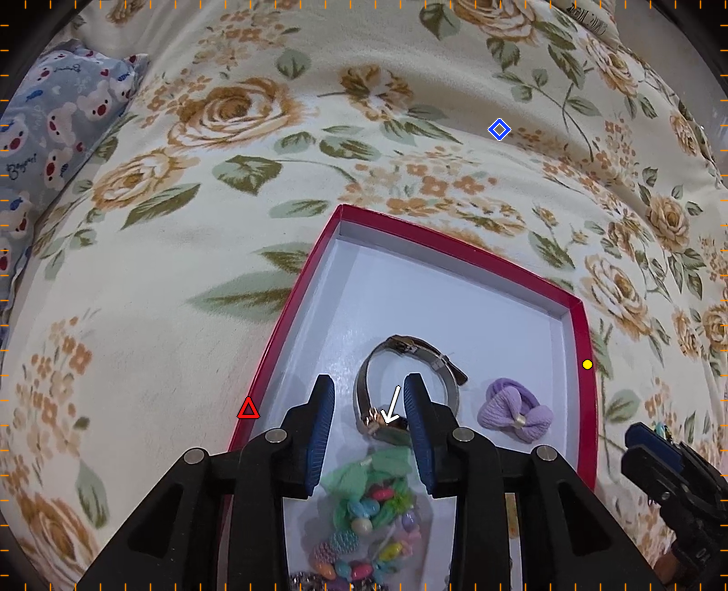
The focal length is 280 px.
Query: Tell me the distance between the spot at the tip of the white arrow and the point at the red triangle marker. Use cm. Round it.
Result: They're about 6 cm apart.
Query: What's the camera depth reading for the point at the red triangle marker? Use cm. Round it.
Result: The point at the red triangle marker sits about 11 cm away.
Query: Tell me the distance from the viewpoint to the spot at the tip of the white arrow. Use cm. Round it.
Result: The spot at the tip of the white arrow sits about 13 cm away.
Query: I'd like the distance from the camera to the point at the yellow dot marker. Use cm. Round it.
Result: That's 16 cm.
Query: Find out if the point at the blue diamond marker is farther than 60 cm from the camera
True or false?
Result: false
